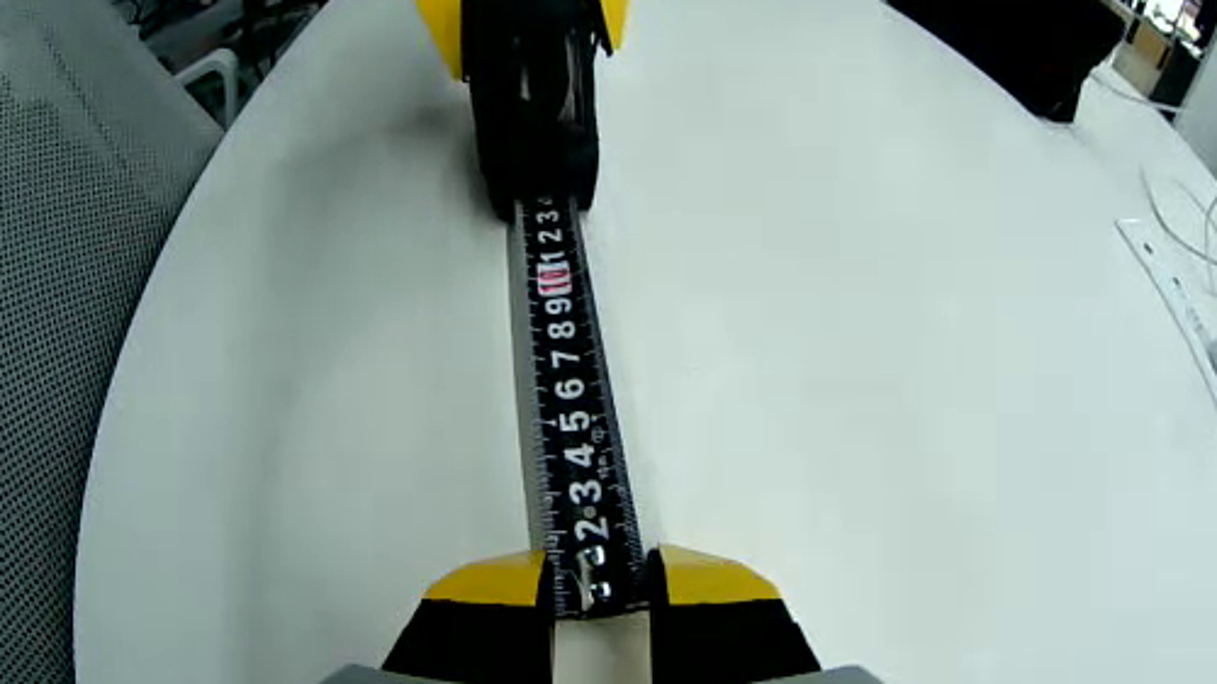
The estimated width of the tape measure is 0.9 in.
Measured from the camera, the tape measure is 4.7 in away.
